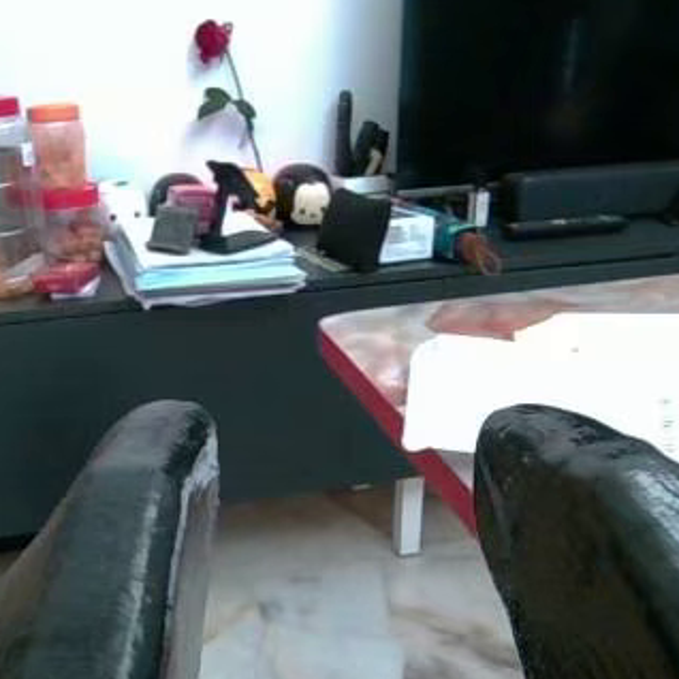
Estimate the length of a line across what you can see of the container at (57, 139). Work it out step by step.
Physical size ≈ 10.8 cm
Opposite edges: (55, 106), (61, 187)
Size in the image = √((61 - 55)² + (187 - 106)²) = 81 px
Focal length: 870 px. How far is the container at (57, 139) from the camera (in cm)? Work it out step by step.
Distance = focal length × physical size / size in the image = 870 × 10.8 / 81 = 116.0 cm
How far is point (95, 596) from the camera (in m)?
0.061
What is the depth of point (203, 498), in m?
0.082
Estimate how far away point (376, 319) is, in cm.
52.5
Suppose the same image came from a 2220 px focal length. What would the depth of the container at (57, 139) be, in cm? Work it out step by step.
Distance = focal length × physical size / size in the image = 2220 × 10.8 / 81 = 296.0 cm
